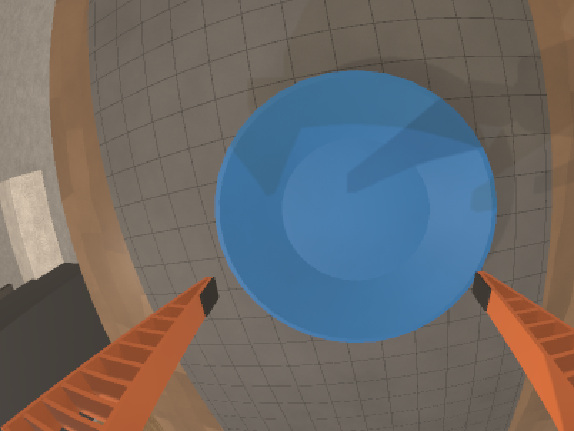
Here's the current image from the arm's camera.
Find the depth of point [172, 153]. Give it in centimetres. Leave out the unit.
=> 18.9
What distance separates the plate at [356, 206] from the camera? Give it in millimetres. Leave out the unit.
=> 168
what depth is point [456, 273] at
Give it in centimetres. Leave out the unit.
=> 15.1
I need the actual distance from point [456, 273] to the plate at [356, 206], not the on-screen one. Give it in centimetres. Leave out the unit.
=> 7.1
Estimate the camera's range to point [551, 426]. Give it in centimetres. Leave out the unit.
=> 19.4
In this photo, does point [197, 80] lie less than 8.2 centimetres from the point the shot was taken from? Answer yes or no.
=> no
